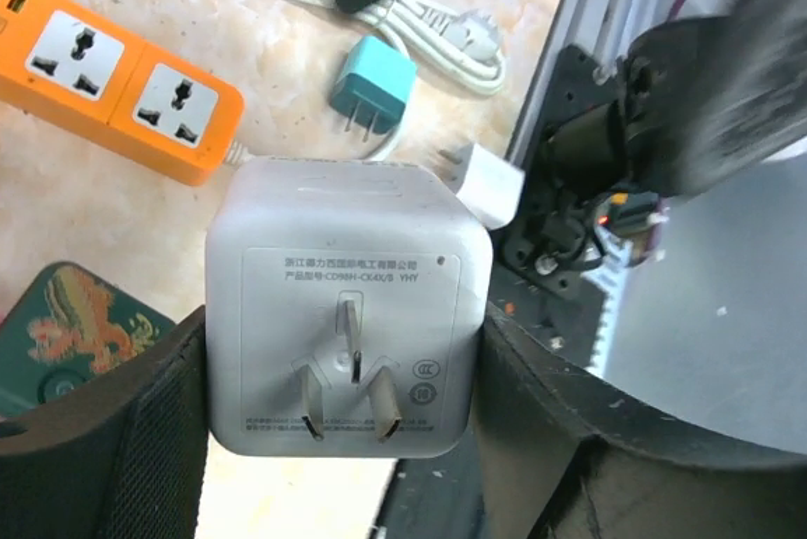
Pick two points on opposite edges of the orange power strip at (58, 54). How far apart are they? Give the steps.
Actual span: about 5.5 cm
Opposite edges: (29, 111), (84, 7)
Span in pixels = sqrt((84 - 29)^2 + (111 - 7)^2) = 118 px
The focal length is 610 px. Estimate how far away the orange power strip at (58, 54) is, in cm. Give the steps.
Depth = focal length * actual span / span in pixels = 610 * 5.5 / 118 = 28.4 cm
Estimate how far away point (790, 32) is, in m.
0.068
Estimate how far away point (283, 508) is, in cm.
31.3
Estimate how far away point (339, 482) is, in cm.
33.0
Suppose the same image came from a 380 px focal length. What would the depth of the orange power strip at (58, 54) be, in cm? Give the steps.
Depth = focal length * actual span / span in pixels = 380 * 5.5 / 118 = 17.7 cm
